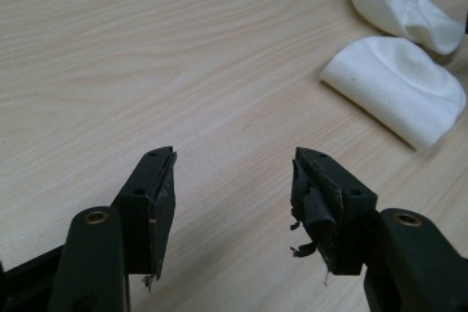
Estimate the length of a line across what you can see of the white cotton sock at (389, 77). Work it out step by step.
Physical size: about 8.3 cm
Opposite edges: (348, 47), (453, 124)
Apparent size = sqrt((453 - 348)^2 + (124 - 47)^2) = 130 px
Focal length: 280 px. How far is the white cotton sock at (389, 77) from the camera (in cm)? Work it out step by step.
Distance from the camera = focal length * physical size / apparent size = 280 * 8.3 / 130 = 17.9 cm
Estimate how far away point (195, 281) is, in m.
0.120
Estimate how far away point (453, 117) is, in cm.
18.0
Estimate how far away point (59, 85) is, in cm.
16.0
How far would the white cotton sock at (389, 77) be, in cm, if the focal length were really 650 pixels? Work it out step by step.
Distance from the camera = focal length * physical size / apparent size = 650 * 8.3 / 130 = 41.5 cm
